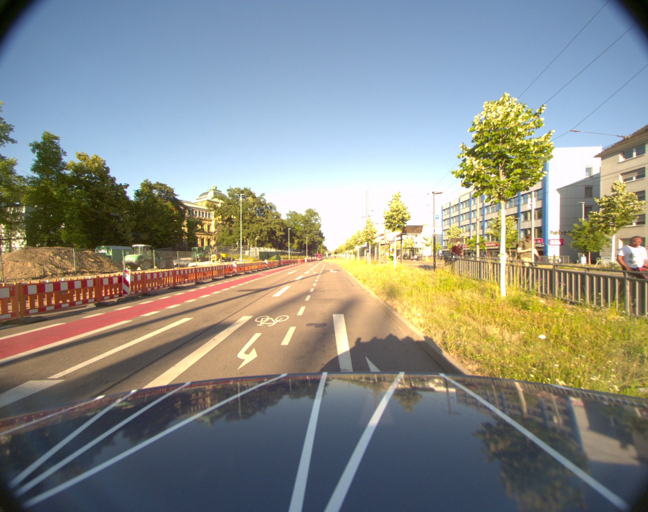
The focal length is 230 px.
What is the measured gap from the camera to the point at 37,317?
22.0ft

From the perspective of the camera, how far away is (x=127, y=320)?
21.6 ft

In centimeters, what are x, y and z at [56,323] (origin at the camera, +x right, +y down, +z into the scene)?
(-783, 190, 664)

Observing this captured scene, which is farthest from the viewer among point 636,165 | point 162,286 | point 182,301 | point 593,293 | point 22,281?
point 636,165

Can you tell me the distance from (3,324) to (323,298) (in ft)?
29.2

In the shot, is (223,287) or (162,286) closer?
(162,286)

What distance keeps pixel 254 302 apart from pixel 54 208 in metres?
41.1

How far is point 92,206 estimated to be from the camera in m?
36.1

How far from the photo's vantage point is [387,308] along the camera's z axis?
250 inches

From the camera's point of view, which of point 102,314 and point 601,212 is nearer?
point 102,314

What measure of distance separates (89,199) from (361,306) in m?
49.7

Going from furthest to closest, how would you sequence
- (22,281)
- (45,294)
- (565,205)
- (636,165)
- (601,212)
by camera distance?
(565,205)
(636,165)
(601,212)
(22,281)
(45,294)

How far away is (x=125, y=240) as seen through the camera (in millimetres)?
38202

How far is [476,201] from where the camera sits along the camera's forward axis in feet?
19.0

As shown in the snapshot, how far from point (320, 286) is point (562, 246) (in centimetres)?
4848

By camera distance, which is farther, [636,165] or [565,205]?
[565,205]

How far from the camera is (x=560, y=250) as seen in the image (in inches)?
1522

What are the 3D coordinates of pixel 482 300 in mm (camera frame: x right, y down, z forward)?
(4565, 1210, 6626)

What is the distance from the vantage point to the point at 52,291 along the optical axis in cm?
710

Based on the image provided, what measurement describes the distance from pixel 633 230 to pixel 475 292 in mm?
38945

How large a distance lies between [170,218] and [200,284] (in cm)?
3789

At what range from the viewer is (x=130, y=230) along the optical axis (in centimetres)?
3776

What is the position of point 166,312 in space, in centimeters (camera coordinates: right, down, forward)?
(-522, 178, 749)
